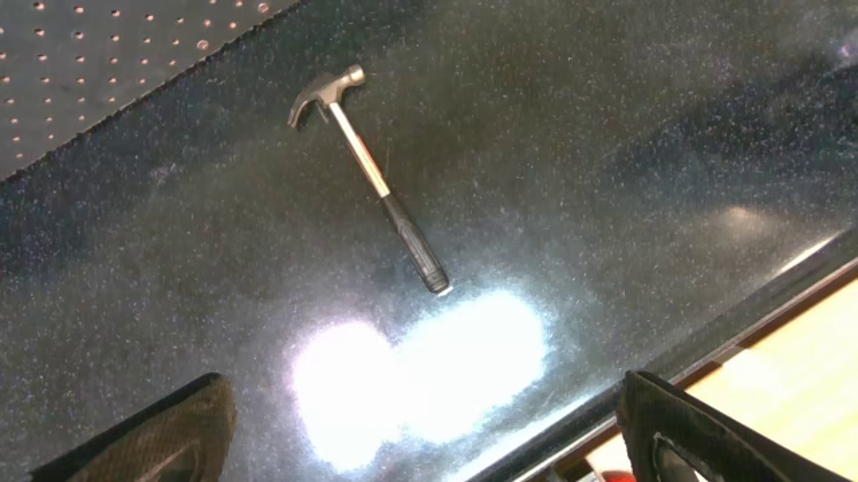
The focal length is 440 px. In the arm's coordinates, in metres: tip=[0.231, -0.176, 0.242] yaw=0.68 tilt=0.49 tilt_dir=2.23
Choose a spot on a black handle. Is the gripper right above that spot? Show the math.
Black handle: pixel (433, 275)
Going straight down, the gripper lands at: (425, 284)
Offset right in the picture: about 0.006 m
Offset up in the picture: about 0.008 m
Picture right, in the arm's axes = (cos(yaw), sin(yaw)) = (cos(0.68), sin(0.68)) = (0.778, 0.629)
Picture up, in the arm's axes = (-sin(yaw), cos(yaw)) = (-0.629, 0.778)
Move = offset right * picture right + offset up * picture up = 0.006 * (0.778, 0.629) + 0.008 * (-0.629, 0.778) = (0.000, 0.010) m
New position = tip + move = (0.231, -0.176) + (0.000, 0.010) = (0.231, -0.166) m
Length of the move = sqrt(0.000^2 + 0.010^2) = 0.010 m
Lined up (within 0.02 m)? 0.010 < 0.02, so yes
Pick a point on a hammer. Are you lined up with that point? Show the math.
Hammer: pixel (326, 87)
Going straight down, the gripper lands at: (425, 284)
Offset right in the picture: about -0.076 m
Offset up in the picture: about 0.144 m
Picture right, in the arm's axes = (cos(yaw), sin(yaw)) = (cos(0.68), sin(0.68)) = (0.778, 0.629)
Picture up, in the arm's axes = (-sin(yaw), cos(yaw)) = (-0.629, 0.778)
Move = offset right * picture right + offset up * picture up = -0.076 * (0.778, 0.629) + 0.144 * (-0.629, 0.778) = (-0.150, 0.064) m
New position = tip + move = (0.231, -0.176) + (-0.150, 0.064) = (0.081, -0.112) m
Length of the move = sqrt((-0.150)^2 + 0.064^2) = 0.163 m
Lined up (within 0.02 m)? 0.163 >= 0.02, so no
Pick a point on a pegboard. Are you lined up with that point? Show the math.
Pegboard: pixel (90, 51)
Going straight down, the gripper lands at: (425, 284)
Offset right in the picture: about -0.221 m
Offset up in the picture: about 0.149 m
Picture right, in the arm's axes = (cos(yaw), sin(yaw)) = (cos(0.68), sin(0.68)) = (0.778, 0.629)
Picture up, in the arm's axes = (-sin(yaw), cos(yaw)) = (-0.629, 0.778)
Move = offset right * picture right + offset up * picture up = -0.221 * (0.778, 0.629) + 0.149 * (-0.629, 0.778) = (-0.266, -0.023) m
New position = tip + move = (0.231, -0.176) + (-0.266, -0.023) = (-0.035, -0.199) m
Length of the move = sqrt((-0.266)^2 + (-0.023)^2) = 0.267 m
Lined up (within 0.02 m)? 0.267 >= 0.02, so no
